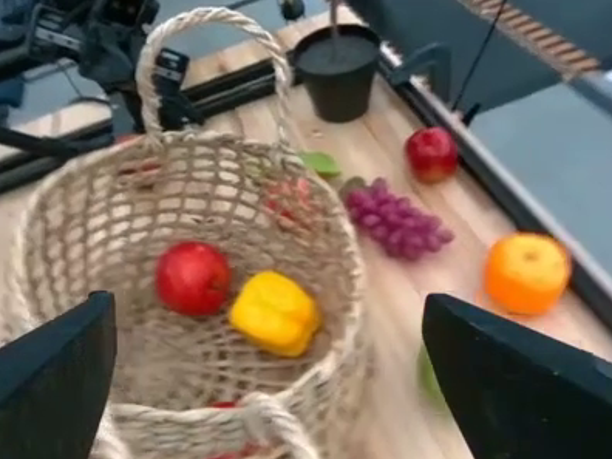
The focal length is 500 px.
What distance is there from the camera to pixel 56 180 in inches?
15.09

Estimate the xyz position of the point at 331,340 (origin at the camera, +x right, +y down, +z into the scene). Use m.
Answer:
(0.023, 0.107, 0.489)

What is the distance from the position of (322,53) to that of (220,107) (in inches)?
7.49

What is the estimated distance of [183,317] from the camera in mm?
549

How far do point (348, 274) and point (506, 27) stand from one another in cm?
225.3

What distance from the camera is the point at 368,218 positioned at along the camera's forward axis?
1.889ft

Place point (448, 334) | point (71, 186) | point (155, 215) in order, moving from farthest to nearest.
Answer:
point (155, 215), point (71, 186), point (448, 334)

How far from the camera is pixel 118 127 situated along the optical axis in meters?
0.782

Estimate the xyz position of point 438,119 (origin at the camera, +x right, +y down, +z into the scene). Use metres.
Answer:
(0.174, -0.148, 0.704)

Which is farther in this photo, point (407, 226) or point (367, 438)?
point (407, 226)

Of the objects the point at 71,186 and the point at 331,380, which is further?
the point at 71,186

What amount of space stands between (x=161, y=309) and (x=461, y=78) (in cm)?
184.6

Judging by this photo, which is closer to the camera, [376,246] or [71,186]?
[71,186]

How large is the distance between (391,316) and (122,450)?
0.353 metres

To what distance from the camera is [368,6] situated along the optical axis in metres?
2.516

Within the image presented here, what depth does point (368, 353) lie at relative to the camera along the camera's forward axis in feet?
1.699

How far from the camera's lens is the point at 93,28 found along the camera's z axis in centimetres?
50.5

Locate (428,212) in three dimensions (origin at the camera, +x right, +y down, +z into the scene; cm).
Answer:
(14.3, -2.0, 62.4)

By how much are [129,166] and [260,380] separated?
245 mm

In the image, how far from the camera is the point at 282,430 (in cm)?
24.7

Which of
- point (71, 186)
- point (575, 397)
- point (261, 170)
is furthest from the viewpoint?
point (261, 170)

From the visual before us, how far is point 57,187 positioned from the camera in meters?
0.389

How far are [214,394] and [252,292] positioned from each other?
0.111 meters
